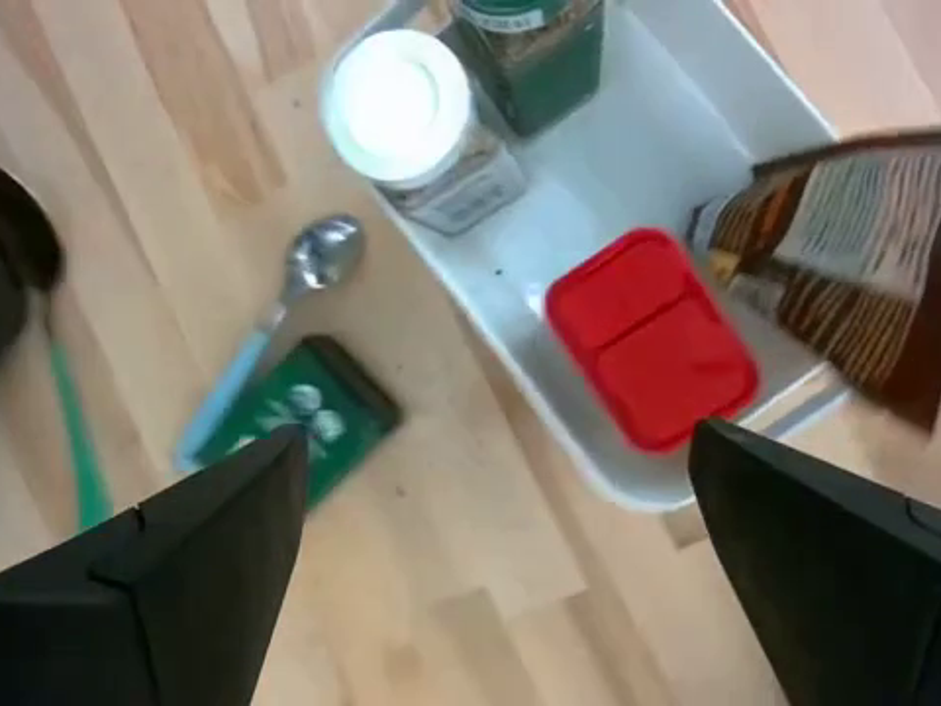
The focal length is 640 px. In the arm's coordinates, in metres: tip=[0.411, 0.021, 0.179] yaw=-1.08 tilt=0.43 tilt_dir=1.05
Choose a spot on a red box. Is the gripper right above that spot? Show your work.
Red box: pixel (649, 361)
Where the gripper would land: (563, 402)
Error right in the picture ≈ 0.027 m
Error up in the picture ≈ 0.015 m
Picture right, in the arm's axes = (cos(yaw), sin(yaw)) = (cos(-1.08), sin(-1.08)) = (0.471, -0.882)
Picture up, in the arm's axes = (-sin(yaw), cos(yaw)) = (0.882, 0.471)
Move = error right × picture right + error up × picture up = 0.027 × (0.471, -0.882) + 0.015 × (0.882, 0.471) = (0.026, -0.017) m
Goal = tip + move = (0.411, 0.021) + (0.026, -0.017) = (0.437, 0.004) m
Distance to move = √(0.026² + (-0.017)²) = 0.031 m
Lined up (within 0.02 m)? 0.031 ≥ 0.02, so no
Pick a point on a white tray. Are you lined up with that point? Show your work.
White tray: pixel (561, 212)
Where the gripper would land: (563, 402)
Error right in the picture ≈ -0.005 m
Error up in the picture ≈ 0.079 m
Picture right, in the arm's axes = (cos(yaw), sin(yaw)) = (cos(-1.08), sin(-1.08)) = (0.471, -0.882)
Picture up, in the arm's axes = (-sin(yaw), cos(yaw)) = (0.882, 0.471)
Move = error right × picture right + error up × picture up = -0.005 × (0.471, -0.882) + 0.079 × (0.882, 0.471) = (0.067, 0.042) m
Goal = tip + move = (0.411, 0.021) + (0.067, 0.042) = (0.478, 0.063) m
Distance to move = √(0.067² + 0.042²) = 0.079 m
Lined up (within 0.02 m)? 0.079 ≥ 0.02, so no
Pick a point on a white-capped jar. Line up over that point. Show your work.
White-capped jar: pixel (400, 108)
Where the gripper would land: (563, 402)
Error right in the picture ≈ -0.045 m
Error up in the picture ≈ 0.088 m
Picture right, in the arm's axes = (cos(yaw), sin(yaw)) = (cos(-1.08), sin(-1.08)) = (0.471, -0.882)
Picture up, in the arm's axes = (-sin(yaw), cos(yaw)) = (0.882, 0.471)
Move = error right × picture right + error up × picture up = -0.045 × (0.471, -0.882) + 0.088 × (0.882, 0.471) = (0.056, 0.081) m
Goal = tip + move = (0.411, 0.021) + (0.056, 0.081) = (0.467, 0.102) m
Distance to move = √(0.056² + 0.081²) = 0.098 m
Lined up to begin with (within 0.02 m)? 0.098 ≥ 0.02, so no
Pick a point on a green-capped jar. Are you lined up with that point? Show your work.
Green-capped jar: pixel (516, 48)
Where the gripper would land: (563, 402)
Error right in the picture ≈ -0.013 m
Error up in the picture ≈ 0.112 m
Picture right, in the arm's axes = (cos(yaw), sin(yaw)) = (cos(-1.08), sin(-1.08)) = (0.471, -0.882)
Picture up, in the arm's axes = (-sin(yaw), cos(yaw)) = (0.882, 0.471)
Move = error right × picture right + error up × picture up = -0.013 × (0.471, -0.882) + 0.112 × (0.882, 0.471) = (0.093, 0.064) m
Goal = tip + move = (0.411, 0.021) + (0.093, 0.064) = (0.504, 0.085) m
Distance to move = √(0.093² + 0.064²) = 0.113 m
Lined up (within 0.02 m)? 0.113 ≥ 0.02, so no
